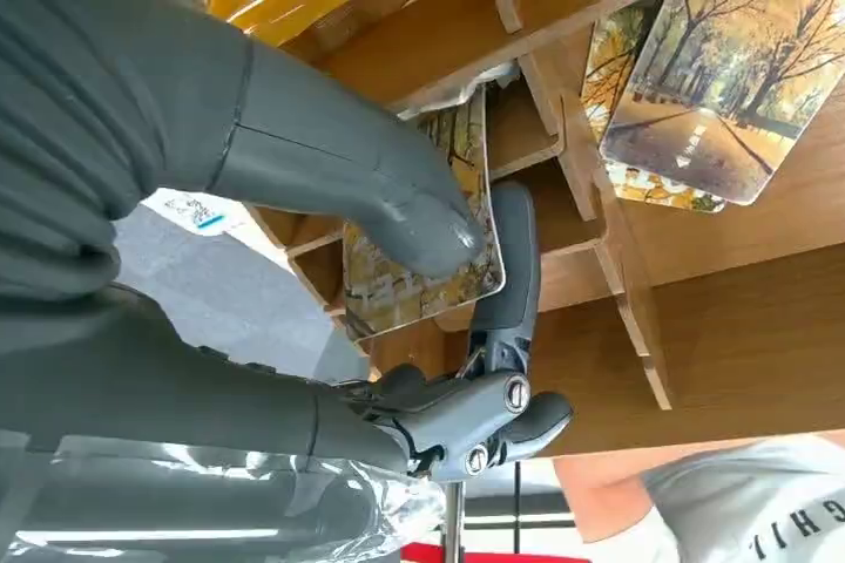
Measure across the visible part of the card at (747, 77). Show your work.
Actual size ≈ 5.3 cm
Endpoints: (650, 31), (817, 110)
Apparent size = √((817 - 650)² + (110 - 31)²) = 185 px
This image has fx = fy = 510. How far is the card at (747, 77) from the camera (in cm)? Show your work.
Distance = focal length · actual size / apparent size = 510 · 5.3 / 185 = 14.6 cm
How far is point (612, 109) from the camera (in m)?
0.160
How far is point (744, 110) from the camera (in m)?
0.149
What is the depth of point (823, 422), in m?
0.150
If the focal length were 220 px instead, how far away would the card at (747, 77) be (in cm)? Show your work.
Distance = focal length · actual size / apparent size = 220 · 5.3 / 185 = 6.3 cm
